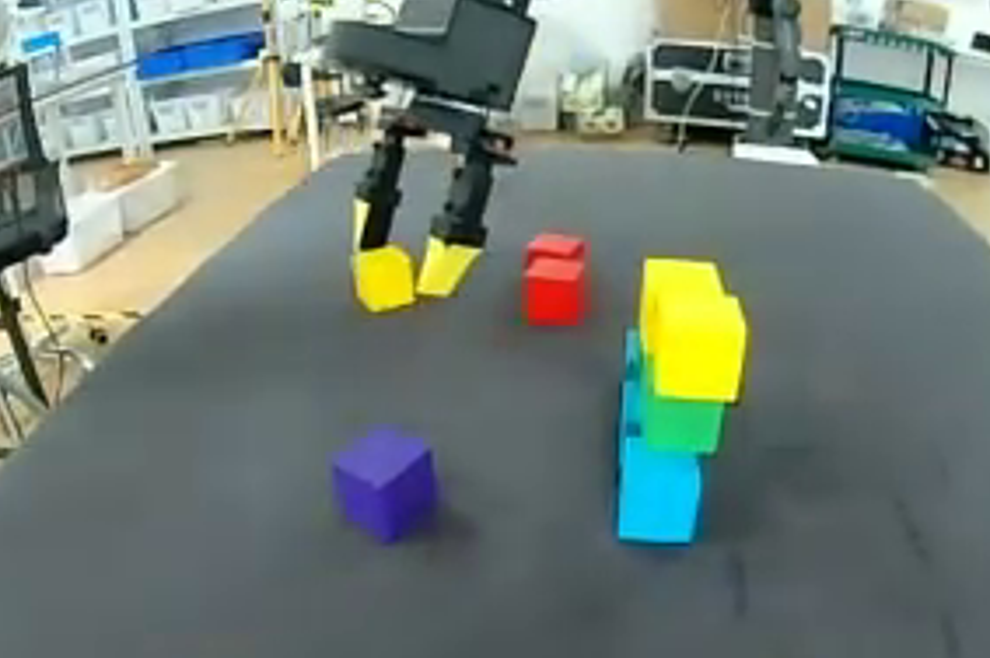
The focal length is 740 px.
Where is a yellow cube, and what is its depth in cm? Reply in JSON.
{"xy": [697, 362], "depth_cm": 26.0}
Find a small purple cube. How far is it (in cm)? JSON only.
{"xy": [386, 474], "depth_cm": 28.2}
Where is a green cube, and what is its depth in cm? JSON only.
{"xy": [680, 428], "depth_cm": 27.3}
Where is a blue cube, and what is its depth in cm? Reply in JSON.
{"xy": [655, 502], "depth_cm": 28.6}
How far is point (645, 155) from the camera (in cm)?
75.9
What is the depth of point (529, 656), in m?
0.248
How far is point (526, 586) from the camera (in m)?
0.275
